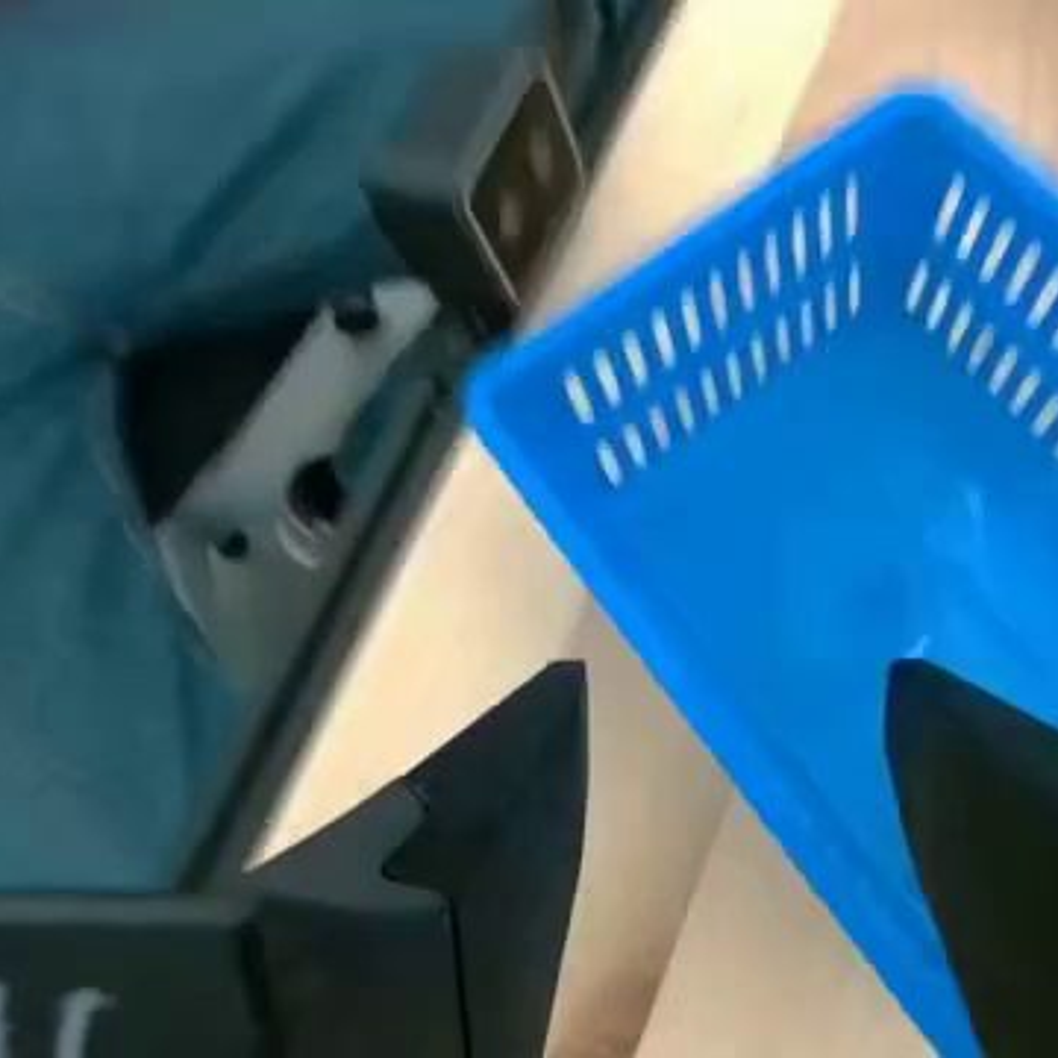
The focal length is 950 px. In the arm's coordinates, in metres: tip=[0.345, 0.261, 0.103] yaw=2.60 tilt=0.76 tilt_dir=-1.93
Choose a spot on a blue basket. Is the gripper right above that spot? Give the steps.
Blue basket: pixel (891, 439)
Where the gripper would land: (760, 754)
Error right in the image ≈ 0.030 m
Error up in the image ≈ 0.081 m
Image right, in the arm's axes = (cos(yaw), sin(yaw)) = (cos(2.60), sin(2.60)) = (-0.857, 0.516)
Image up, in the arm's axes = (-sin(yaw), cos(yaw)) = (-0.516, -0.857)
Move = error right × image right + error up × image up = 0.030 × (-0.857, 0.516) + 0.081 × (-0.516, -0.857) = (-0.068, -0.054) m
Goal = tip + move = (0.345, 0.261) + (-0.068, -0.054) = (0.277, 0.207) m
Distance to move = √((-0.068)² + (-0.054)²) = 0.087 m
Lined up (within 0.02 m)? 0.087 ≥ 0.02, so no
